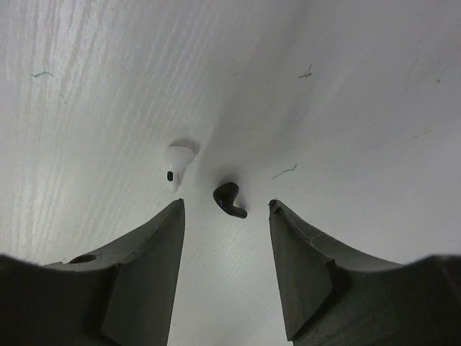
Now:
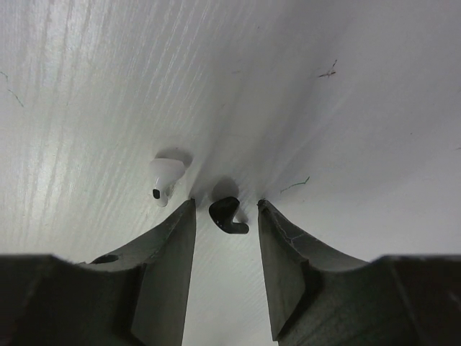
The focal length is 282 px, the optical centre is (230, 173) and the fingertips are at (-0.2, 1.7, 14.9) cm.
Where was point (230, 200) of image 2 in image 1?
[230, 185]
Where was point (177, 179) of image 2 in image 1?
[187, 166]
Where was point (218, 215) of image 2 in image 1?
[221, 198]
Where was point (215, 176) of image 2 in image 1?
[218, 164]
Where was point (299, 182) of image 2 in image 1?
[288, 168]
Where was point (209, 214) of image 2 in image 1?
[213, 197]
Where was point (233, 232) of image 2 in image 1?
[233, 214]
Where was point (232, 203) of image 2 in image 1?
[232, 188]
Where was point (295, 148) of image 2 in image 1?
[284, 139]
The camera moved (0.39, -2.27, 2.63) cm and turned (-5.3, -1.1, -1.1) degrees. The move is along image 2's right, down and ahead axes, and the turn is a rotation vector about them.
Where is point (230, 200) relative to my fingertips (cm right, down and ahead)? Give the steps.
Same point in image 1: (230, 185)
Lens distortion: small
With the camera's turn undone = (230, 185) rotated by (5.3, 1.1, 1.1) degrees = (235, 159)
Shift in y = 159 - 200 = -41 px
Pixels from centre = 159 - 173 = -14 px
Depth = (focal length * move down - pixels from centre * move ahead) / shift = (282 * (-2.27) - (-14) * 2.63) / (-41) = (-640.14 - (-36.82)) / (-41) = -603.32 / (-41) = 14.7 cm
Right of the camera = (x - centre x) * depth / focal length = (230 - 230) * 14.7 / 282 = 0.0 cm
Down from the camera = (y - centre y) * depth / focal length = (200 - 173) * 14.7 / 282 = 1.4 cm
From the fingertips = (right, down, depth) - fingertips = (0.0, 1.4, 14.7) - (-0.2, 1.7, 14.9) = (0.2, -0.3, -0.2) cm
Between the fingers? yes
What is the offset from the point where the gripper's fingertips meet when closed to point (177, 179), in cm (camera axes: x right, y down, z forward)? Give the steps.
Same point in image 1: (187, 166)
Lens distortion: small
With the camera's turn undone = (187, 166) rotated by (5.3, 1.1, 1.1) degrees = (193, 139)
Shift in y = 139 - 179 = -40 px
Pixels from centre = 139 - 173 = -34 px
Depth = (focal length * move down - pixels from centre * move ahead) / shift = (282 * (-2.27) - (-34) * 2.63) / (-40) = (-640.14 - (-89.42)) / (-40) = -550.72 / (-40) = 13.8 cm
Right of the camera = (x - centre x) * depth / focal length = (177 - 230) * 13.8 / 282 = -2.6 cm
Down from the camera = (y - centre y) * depth / focal length = (179 - 173) * 13.8 / 282 = 0.3 cm
From the fingertips = (right, down, depth) - fingertips = (-2.6, 0.3, 13.8) - (-0.2, 1.7, 14.9) = (-2.4, -1.4, -1.1) cm
Between the fingers? maybe
